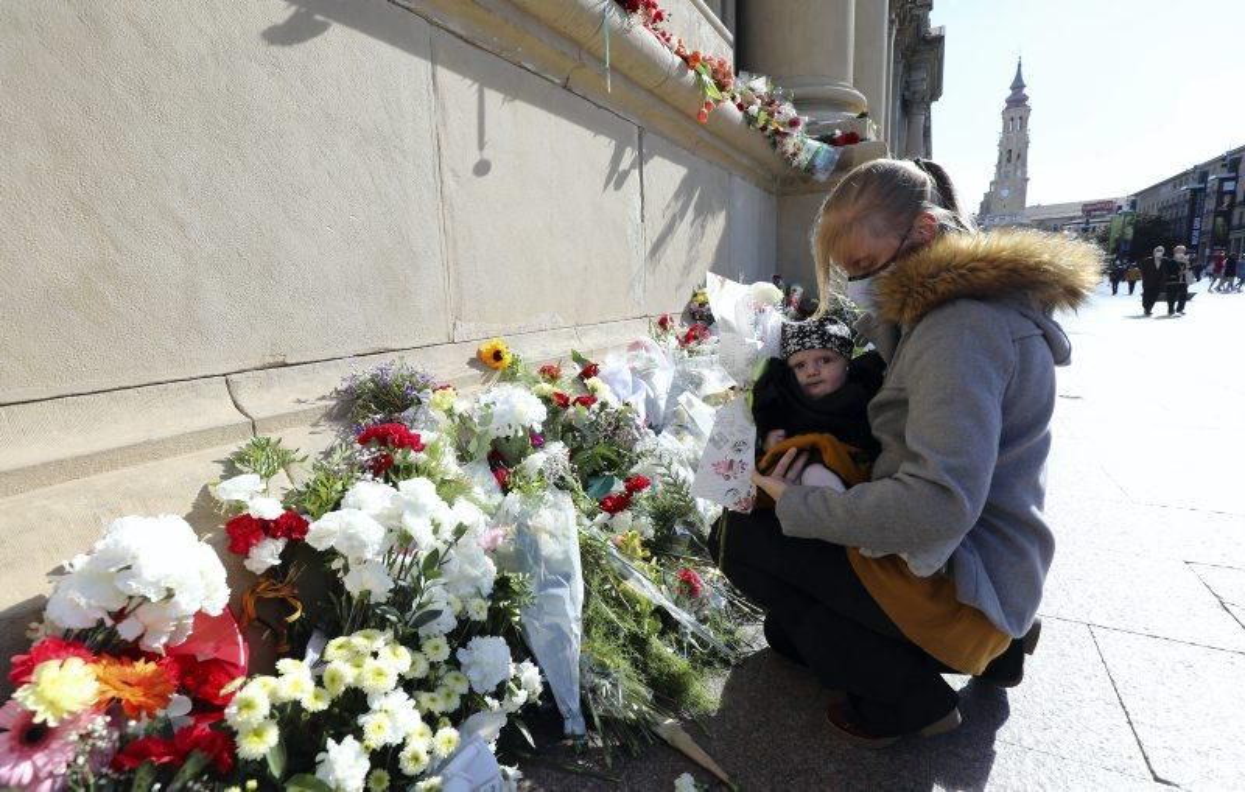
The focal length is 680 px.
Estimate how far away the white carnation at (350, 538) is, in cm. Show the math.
Edges: (310, 525), (383, 547)
True size ≈ 17.1 cm
Apparent size = √((383 − 310)² + (547 − 525)²) = 76 px
Distance = focal length × true size ÷ apparent size = 680 × 17.1 ÷ 76 = 153.0 cm
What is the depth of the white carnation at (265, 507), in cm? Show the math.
Edges: (247, 506), (284, 510)
True size ≈ 8.8 cm
Apparent size = √((284 − 247)² + (510 − 506)²) = 37 px
Distance = focal length × true size ÷ apparent size = 680 × 8.8 ÷ 37 = 161.7 cm
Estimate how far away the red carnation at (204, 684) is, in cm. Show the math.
Edges: (178, 673), (243, 673)
True size ≈ 12.9 cm
Apparent size = 243 − 178 = 65 px
Distance = focal length × true size ÷ apparent size = 680 × 12.9 ÷ 65 = 135.0 cm
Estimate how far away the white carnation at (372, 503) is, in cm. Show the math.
Edges: (342, 498), (396, 521)
True size ≈ 14.1 cm
Apparent size = √((396 − 342)² + (521 − 498)²) = 59 px
Distance = focal length × true size ÷ apparent size = 680 × 14.1 ÷ 59 = 162.5 cm
